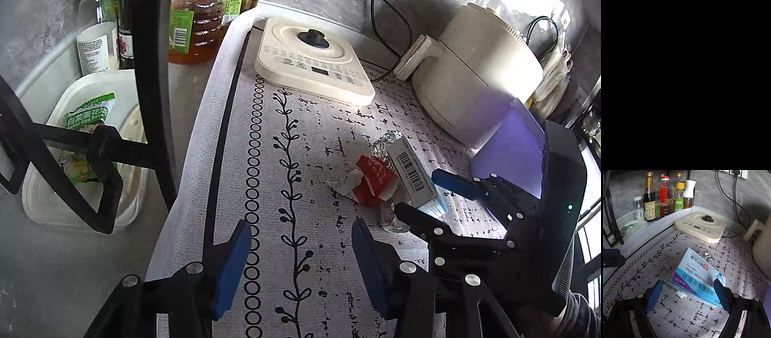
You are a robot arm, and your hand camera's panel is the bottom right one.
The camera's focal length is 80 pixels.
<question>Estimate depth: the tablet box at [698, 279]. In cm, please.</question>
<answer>around 10.7 cm</answer>
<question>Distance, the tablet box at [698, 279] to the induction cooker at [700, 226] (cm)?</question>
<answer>around 20.9 cm</answer>
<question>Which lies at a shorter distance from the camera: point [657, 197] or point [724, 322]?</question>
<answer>point [724, 322]</answer>
